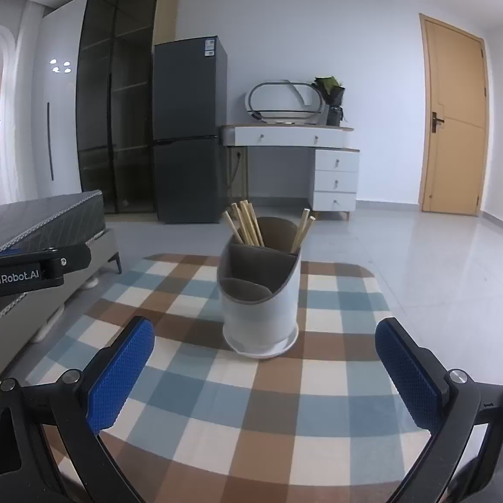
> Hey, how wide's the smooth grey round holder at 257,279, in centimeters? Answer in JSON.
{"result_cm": 10.4}
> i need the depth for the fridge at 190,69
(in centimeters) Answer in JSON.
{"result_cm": 150.2}
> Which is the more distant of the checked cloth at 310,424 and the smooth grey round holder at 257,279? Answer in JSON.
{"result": "smooth grey round holder"}
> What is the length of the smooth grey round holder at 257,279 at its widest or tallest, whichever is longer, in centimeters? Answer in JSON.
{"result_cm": 20.1}
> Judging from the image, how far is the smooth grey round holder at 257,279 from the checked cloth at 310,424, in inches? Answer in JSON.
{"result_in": 8.0}
